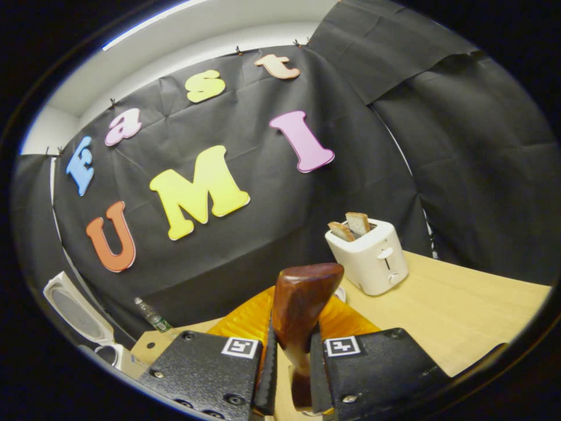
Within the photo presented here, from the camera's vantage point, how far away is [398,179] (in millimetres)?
713

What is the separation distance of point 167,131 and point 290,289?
901 mm

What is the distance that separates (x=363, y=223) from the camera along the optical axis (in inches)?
15.83

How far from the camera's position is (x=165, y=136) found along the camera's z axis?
662 mm

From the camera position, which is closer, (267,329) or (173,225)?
(267,329)

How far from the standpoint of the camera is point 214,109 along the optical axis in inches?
27.35

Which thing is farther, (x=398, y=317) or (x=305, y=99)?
(x=305, y=99)

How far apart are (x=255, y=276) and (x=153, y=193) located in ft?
1.823

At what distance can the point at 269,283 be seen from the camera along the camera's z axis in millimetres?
647

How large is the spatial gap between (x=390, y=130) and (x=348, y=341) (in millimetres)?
942

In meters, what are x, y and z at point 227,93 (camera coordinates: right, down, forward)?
(-0.259, -0.625, 0.704)

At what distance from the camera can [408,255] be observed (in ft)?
1.389

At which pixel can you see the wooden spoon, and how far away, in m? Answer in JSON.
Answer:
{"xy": [300, 310], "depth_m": 0.069}

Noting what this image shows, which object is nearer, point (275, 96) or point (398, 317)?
point (398, 317)

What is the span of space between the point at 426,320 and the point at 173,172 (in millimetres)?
927

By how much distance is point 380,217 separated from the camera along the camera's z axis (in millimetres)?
704

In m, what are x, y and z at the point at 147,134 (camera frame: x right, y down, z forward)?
(-0.627, -0.404, 0.643)

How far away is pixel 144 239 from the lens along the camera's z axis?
609 millimetres
